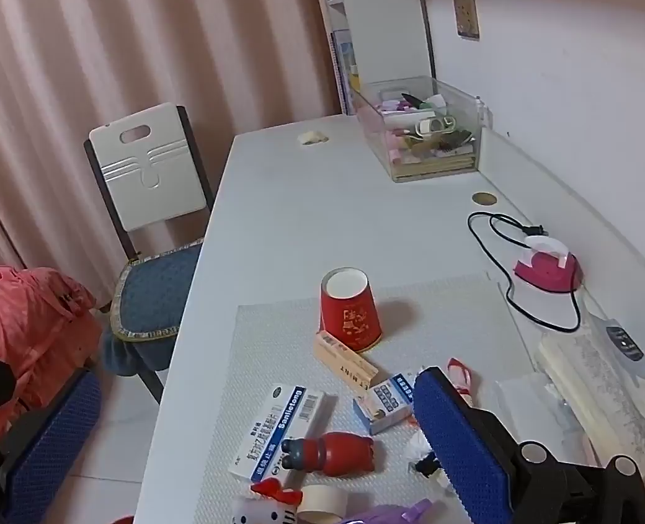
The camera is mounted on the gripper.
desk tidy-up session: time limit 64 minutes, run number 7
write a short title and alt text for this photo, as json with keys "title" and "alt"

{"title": "cluttered white desk", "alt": "a white desk with a red paper cup, small boxes and toys on a pale mat, a clear bin at the back and a folding chair beside it"}

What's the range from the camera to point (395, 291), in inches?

About 19.6 in.

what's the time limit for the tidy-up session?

the time limit is 64 minutes.

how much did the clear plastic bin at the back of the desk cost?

can't tell from the photo

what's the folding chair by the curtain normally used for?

sitting on

